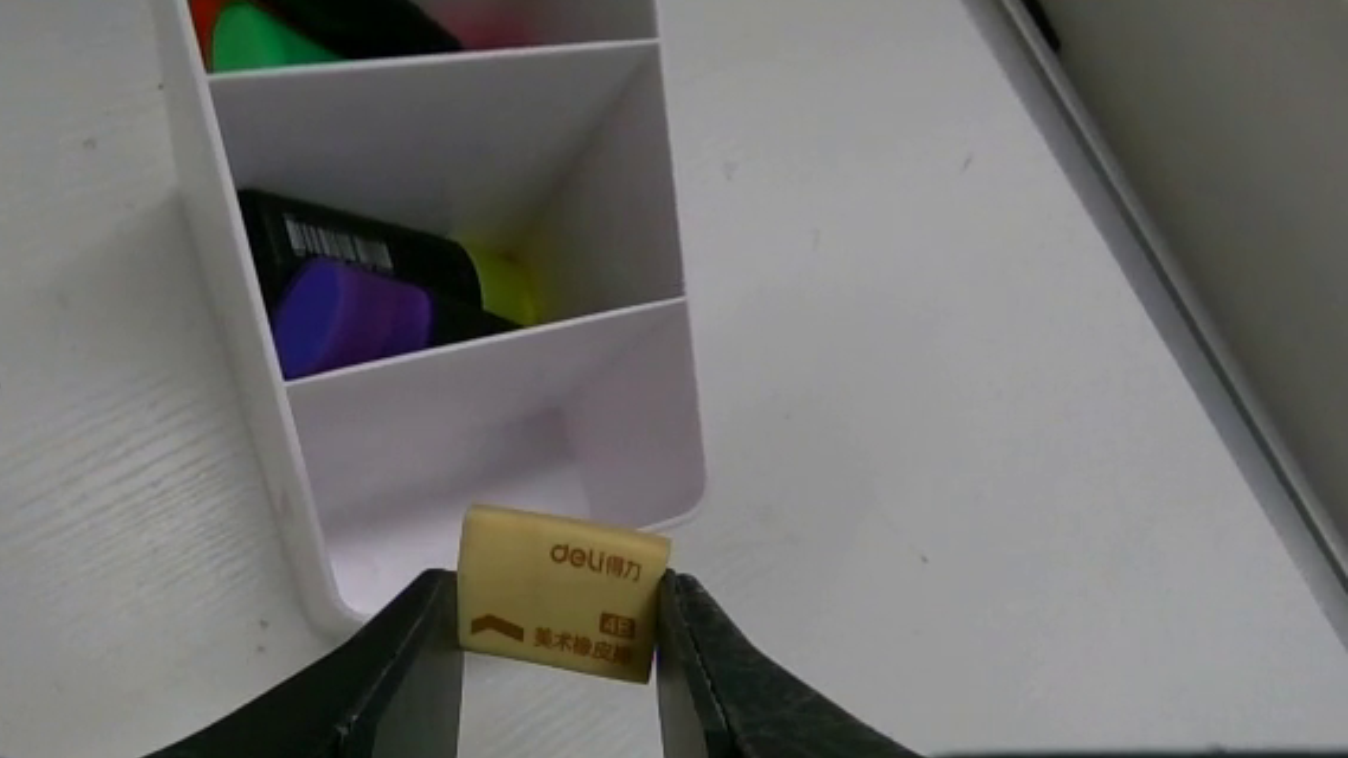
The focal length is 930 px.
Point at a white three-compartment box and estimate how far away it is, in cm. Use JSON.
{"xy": [425, 86], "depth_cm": 18.3}
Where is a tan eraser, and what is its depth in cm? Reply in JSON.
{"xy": [565, 591], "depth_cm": 14.0}
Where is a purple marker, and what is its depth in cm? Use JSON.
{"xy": [344, 316], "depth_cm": 18.3}
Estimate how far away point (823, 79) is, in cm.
36.5
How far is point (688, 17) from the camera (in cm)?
34.7
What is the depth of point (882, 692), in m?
0.32
